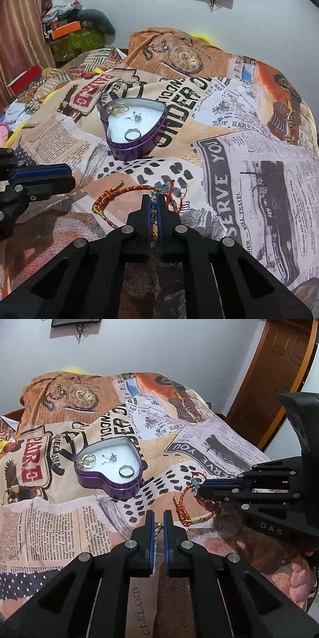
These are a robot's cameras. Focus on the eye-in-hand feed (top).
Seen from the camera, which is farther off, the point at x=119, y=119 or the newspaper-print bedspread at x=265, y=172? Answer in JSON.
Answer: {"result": "point at x=119, y=119"}
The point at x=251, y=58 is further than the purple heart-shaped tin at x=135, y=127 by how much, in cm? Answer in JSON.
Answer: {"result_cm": 29.5}
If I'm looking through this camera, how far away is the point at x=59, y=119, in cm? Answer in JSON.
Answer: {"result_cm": 22.7}
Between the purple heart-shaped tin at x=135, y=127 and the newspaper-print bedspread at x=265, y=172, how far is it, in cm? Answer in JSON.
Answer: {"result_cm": 18.5}
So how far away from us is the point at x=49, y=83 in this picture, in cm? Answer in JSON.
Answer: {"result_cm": 58.4}
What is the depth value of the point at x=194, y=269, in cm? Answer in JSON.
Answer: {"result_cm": 5.0}
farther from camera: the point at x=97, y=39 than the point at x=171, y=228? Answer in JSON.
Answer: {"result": true}
